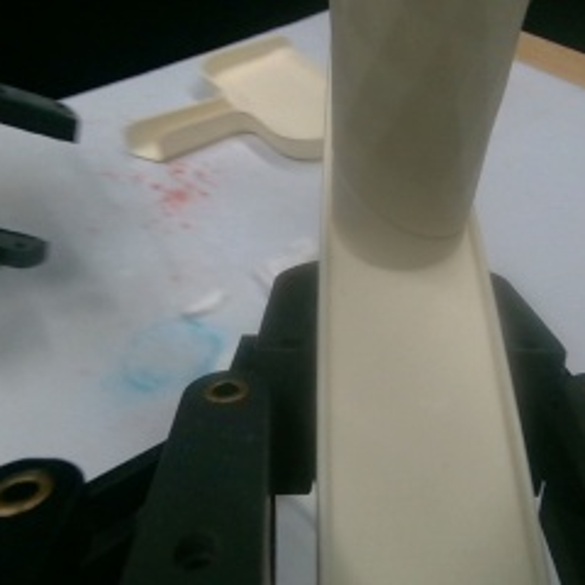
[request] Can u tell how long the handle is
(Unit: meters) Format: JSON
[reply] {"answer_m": 0.084}
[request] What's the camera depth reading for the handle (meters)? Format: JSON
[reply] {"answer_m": 0.368}
